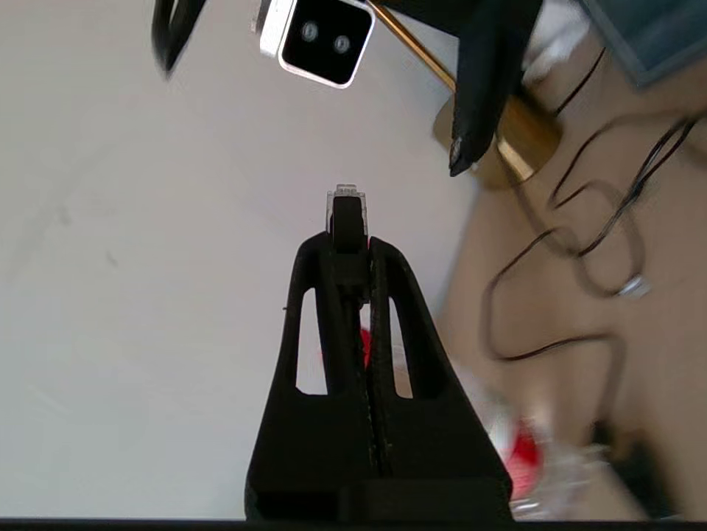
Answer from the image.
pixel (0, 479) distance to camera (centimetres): 29.0
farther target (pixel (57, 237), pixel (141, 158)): pixel (141, 158)
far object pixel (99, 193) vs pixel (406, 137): pixel (406, 137)
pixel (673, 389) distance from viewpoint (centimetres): 33.4
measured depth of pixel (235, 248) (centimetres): 43.1
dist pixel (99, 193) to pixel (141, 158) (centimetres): 5.0
